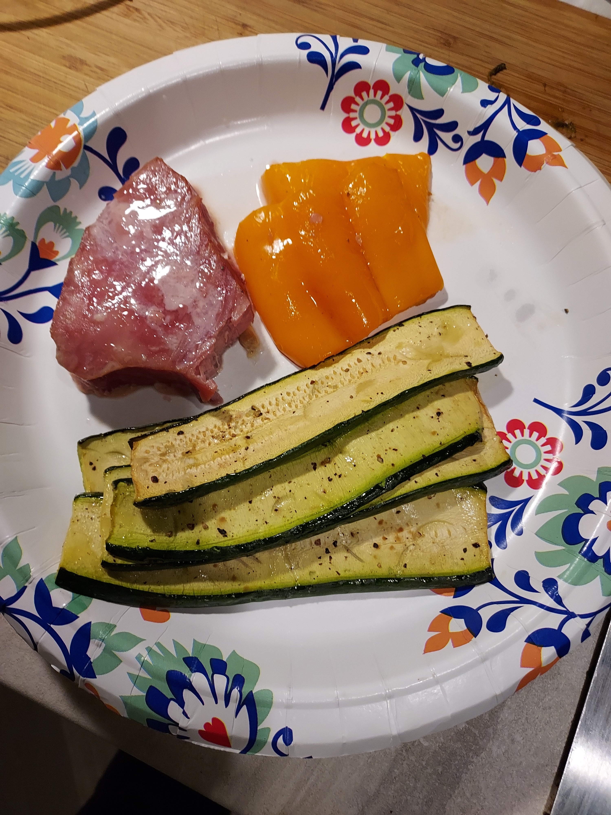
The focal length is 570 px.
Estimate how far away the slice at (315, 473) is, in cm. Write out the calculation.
Edge pixels: (105, 542), (482, 428)
Real size ≈ 13.1 cm
Size in pixels = √((482 - 105)² + (542 - 428)²) = 394 px
Distance from the camera = focal length · real size / size in pixels = 570 · 13.1 / 394 = 19.0 cm
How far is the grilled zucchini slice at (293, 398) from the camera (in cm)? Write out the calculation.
Edge pixels: (133, 485), (482, 329)
Real size ≈ 12.9 cm
Size in pixels = √((482 - 133)² + (485 - 329)²) = 382 px
Distance from the camera = focal length · real size / size in pixels = 570 · 12.9 / 382 = 19.2 cm
